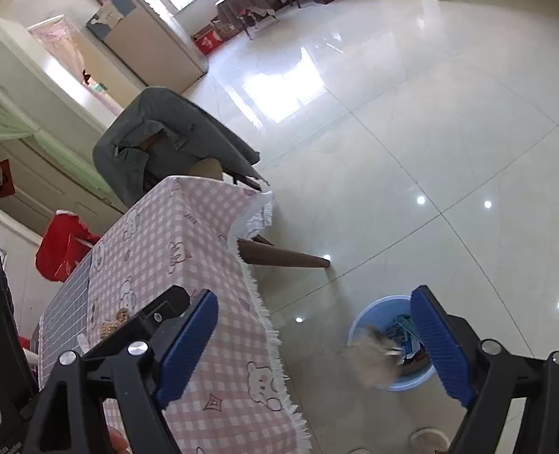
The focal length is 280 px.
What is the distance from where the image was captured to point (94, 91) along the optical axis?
6.073ft

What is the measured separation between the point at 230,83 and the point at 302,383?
8.709 feet

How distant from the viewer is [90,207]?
2.124 meters

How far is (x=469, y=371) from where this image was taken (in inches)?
2.29

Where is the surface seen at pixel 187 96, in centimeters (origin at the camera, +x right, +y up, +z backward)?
(-122.3, 164.4, -310.5)

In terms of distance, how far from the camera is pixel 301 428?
334 millimetres

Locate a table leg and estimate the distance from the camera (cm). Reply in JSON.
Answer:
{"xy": [283, 259], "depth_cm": 81.8}

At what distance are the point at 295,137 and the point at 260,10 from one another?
254.2 centimetres

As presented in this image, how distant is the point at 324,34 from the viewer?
6.768ft

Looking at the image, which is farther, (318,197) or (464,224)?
(318,197)

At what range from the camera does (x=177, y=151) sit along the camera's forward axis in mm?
1086

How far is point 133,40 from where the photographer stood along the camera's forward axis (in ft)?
8.072

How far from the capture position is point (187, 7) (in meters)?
3.181

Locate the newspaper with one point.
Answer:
[374, 358]

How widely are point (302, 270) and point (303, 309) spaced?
165 millimetres

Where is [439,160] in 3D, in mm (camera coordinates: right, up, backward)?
(664, 279, -983)

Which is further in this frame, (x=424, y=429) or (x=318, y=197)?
(x=318, y=197)

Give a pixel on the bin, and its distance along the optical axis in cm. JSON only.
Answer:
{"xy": [370, 311], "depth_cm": 65.6}

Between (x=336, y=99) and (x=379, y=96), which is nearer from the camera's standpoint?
(x=379, y=96)

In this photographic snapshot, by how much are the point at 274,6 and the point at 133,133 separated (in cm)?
337.2
